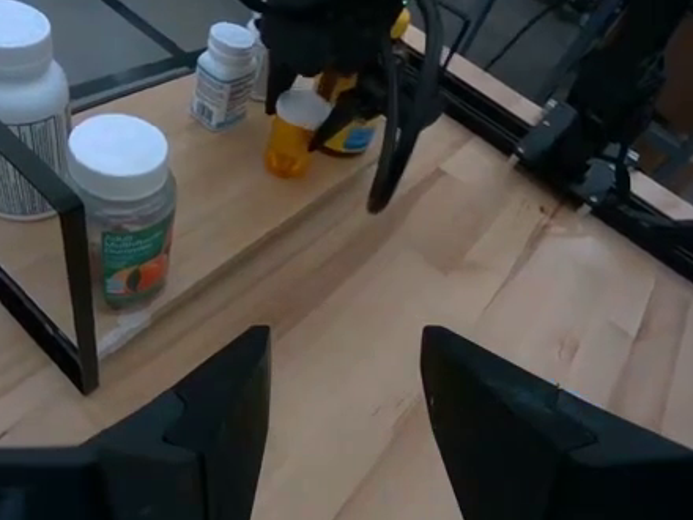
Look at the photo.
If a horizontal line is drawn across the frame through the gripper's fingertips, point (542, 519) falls below it.
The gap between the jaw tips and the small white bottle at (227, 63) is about 37.8 centimeters.
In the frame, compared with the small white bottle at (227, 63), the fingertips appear lower.
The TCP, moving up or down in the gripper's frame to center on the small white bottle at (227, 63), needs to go 6.7 centimeters up.
